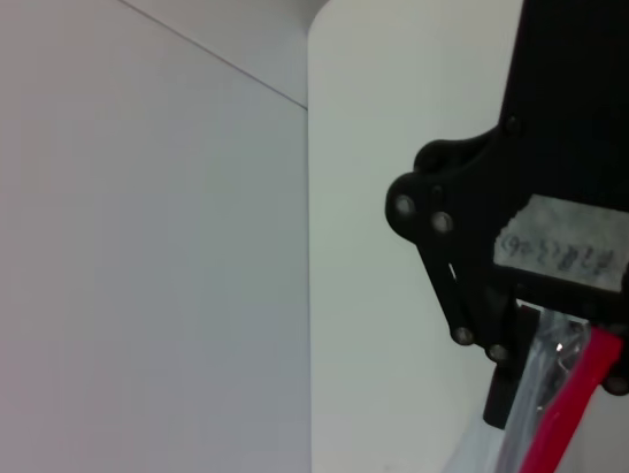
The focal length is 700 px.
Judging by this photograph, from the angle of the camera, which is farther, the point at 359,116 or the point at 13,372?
the point at 359,116

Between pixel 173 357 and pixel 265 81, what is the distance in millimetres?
118

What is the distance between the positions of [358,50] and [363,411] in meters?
0.133

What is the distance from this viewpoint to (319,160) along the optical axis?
0.893ft

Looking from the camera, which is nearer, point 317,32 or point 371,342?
point 371,342

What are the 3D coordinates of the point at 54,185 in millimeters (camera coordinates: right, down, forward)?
(-77, -15, 208)

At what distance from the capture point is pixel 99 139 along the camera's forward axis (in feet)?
0.728

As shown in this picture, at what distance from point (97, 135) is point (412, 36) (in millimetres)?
108

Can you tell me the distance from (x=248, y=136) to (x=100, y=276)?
84 mm

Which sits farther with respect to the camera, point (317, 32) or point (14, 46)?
point (317, 32)

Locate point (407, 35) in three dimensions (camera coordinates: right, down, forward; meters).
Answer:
(0.031, -0.068, 0.238)

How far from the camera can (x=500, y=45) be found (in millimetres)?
196

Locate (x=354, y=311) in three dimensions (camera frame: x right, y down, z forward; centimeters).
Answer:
(1.3, 2.5, 23.1)

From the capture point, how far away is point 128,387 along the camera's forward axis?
0.681ft

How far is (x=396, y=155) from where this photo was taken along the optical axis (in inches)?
8.95

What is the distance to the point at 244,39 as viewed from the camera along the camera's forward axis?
0.904ft

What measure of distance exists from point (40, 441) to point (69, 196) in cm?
7.1

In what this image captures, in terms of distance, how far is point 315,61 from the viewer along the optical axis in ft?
0.959

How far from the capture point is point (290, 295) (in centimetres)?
25.9

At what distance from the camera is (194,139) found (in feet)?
0.812

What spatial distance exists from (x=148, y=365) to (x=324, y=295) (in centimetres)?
6.8
